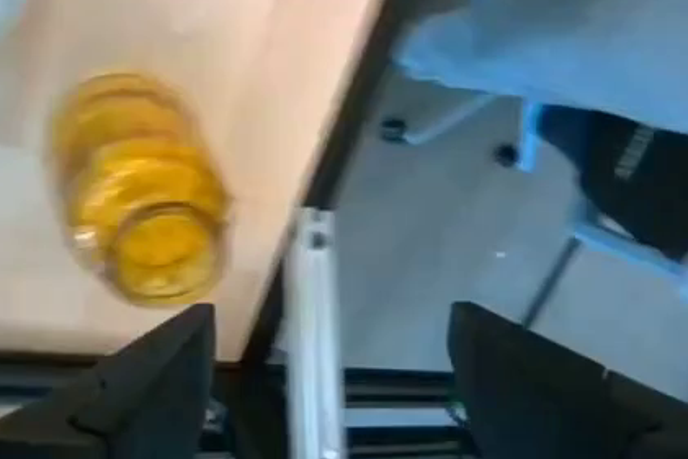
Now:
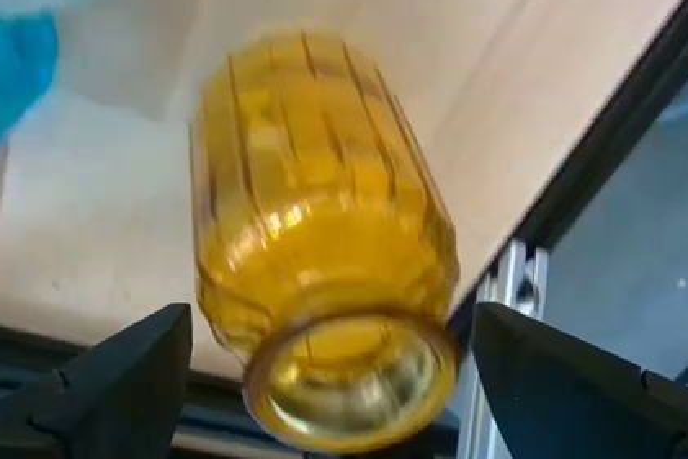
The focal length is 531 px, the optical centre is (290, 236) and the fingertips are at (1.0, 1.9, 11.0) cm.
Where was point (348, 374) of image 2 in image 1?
[172, 272]
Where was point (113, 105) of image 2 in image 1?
out of view
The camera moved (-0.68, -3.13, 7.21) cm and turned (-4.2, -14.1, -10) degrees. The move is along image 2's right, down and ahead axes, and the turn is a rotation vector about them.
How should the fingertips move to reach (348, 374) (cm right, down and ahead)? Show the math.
Match in image 1: (172, 272)
Lens distortion: small
With the camera's turn undone = (172, 272) rotated by (4.2, 14.1, 10) degrees = (303, 223)
Shift in y = 223 - 374 = -151 px
Pixels from centre = 223 - 236 = -13 px
Depth = (focal length × move down - pixels from centre × move ahead) / shift = (531 × (-3.13) - (-13) × 7.21) / (-151) = (-1662.03 - (-93.73)) / (-151) = -1568.3 / (-151) = 10.4 cm
Right of the camera = (x - centre x) × depth / focal length = (348 - 290) × 10.4 / 531 = 1.1 cm
Down from the camera = (y - centre y) × depth / focal length = (374 - 236) × 10.4 / 531 = 2.7 cm
Offset = (right, down, depth) - fingertips = (1.1, 2.7, 10.4) - (1.0, 1.9, 11.0) = (0.1, 0.8, -0.6) cm
Is that point where the fingertips would close? yes
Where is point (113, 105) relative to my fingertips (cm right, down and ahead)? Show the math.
Match in image 1: out of view, so can't triangulate
Depth by eye ≈ 17.0 cm
Right of the camera = (x - centre x) × depth / focal length = (113 - 290) × 17.0 / 531 = -5.7 cm
Down from the camera = (y - centre y) × depth / focal length = (105 - 236) × 17.0 / 531 = -4.2 cm
Offset = (right, down, depth) - fingertips = (-5.7, -4.2, 17.0) - (1.0, 1.9, 11.0) = (-6.7, -6.1, 6.0) cm
Is that point where the fingertips would close? no
